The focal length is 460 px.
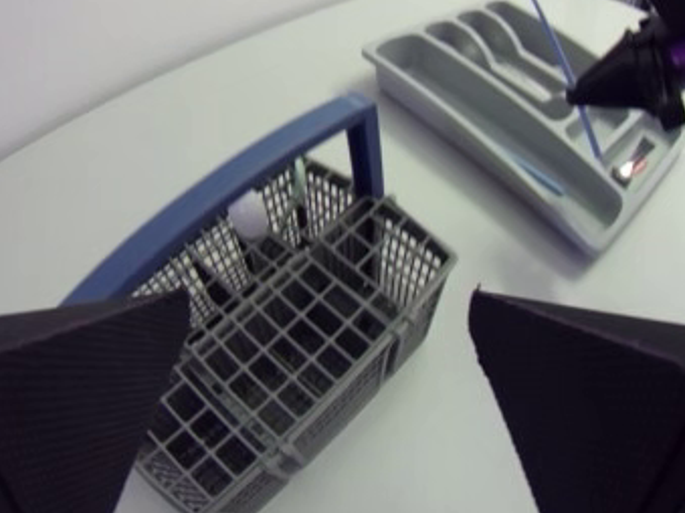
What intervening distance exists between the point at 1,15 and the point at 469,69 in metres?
0.589

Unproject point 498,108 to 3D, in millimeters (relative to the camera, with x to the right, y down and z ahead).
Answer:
(181, -166, 485)

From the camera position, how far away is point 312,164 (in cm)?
32.2

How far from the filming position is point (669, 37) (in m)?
0.239

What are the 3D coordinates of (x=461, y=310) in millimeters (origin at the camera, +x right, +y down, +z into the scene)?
(103, 48, 387)

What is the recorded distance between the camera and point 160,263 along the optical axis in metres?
0.171

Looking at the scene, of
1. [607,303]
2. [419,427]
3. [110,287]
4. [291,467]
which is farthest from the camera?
[607,303]

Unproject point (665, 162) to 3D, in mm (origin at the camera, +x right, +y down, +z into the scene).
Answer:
(378, -93, 429)

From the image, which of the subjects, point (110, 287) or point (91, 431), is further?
point (110, 287)

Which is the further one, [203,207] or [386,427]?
[386,427]

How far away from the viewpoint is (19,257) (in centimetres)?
42.5

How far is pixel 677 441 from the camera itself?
42mm

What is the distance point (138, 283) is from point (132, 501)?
245mm

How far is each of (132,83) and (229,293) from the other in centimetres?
48.5

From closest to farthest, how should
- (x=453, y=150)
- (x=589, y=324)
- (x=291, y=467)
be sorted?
(x=589, y=324) < (x=291, y=467) < (x=453, y=150)

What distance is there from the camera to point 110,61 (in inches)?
21.28

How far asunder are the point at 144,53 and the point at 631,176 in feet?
2.186

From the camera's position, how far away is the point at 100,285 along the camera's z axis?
0.528 feet

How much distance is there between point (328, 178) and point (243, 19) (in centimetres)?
46.1

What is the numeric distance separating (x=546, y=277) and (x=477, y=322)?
1.106 feet

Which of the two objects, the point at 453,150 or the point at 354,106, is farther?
the point at 453,150

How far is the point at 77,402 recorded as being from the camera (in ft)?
0.210

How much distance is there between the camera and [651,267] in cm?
39.5
